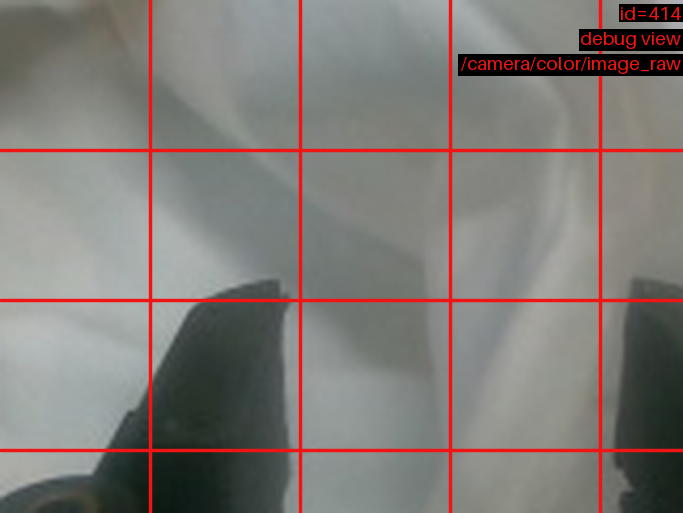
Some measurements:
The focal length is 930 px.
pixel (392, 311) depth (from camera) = 21 centimetres.
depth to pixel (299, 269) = 21 centimetres.
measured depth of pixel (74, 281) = 20 centimetres.
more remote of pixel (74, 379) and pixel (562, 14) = Pixel (74, 379).
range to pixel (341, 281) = 21 centimetres.
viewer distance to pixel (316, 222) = 21 centimetres.
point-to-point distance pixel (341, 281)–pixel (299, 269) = 1 centimetre.
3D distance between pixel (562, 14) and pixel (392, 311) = 7 centimetres.
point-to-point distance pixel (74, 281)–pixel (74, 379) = 2 centimetres.
